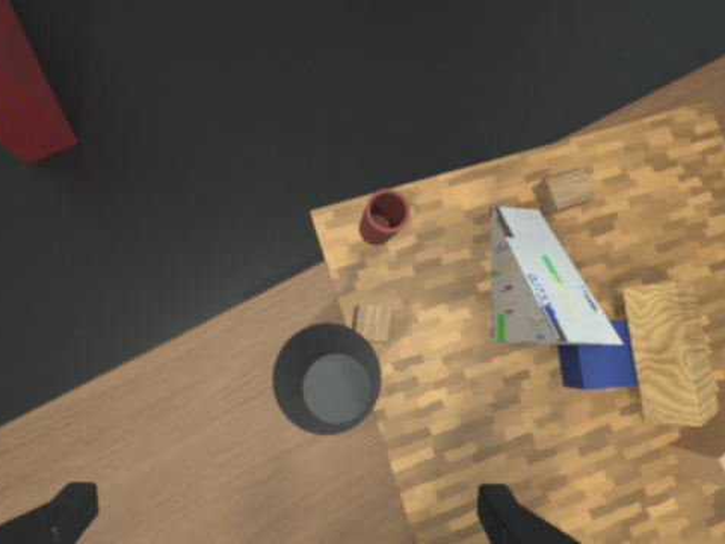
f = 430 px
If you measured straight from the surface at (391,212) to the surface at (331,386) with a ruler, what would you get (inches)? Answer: ~8.9 inches.
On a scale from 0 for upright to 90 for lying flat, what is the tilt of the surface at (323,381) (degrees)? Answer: ~90°.
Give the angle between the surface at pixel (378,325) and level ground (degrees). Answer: ~0°.
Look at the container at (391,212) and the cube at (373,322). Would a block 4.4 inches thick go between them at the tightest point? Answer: No.
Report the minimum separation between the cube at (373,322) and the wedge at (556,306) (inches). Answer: ~4.0 inches.
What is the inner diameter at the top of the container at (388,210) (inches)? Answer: ~1.2 inches.
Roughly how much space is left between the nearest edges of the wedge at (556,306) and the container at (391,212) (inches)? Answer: ~3.7 inches.
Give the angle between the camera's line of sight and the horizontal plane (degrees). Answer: ~77°.
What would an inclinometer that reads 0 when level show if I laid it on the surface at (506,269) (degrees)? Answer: ~90°.
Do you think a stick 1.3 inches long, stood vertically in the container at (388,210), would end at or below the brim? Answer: Yes.
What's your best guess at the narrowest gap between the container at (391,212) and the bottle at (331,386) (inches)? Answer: ~3.4 inches.
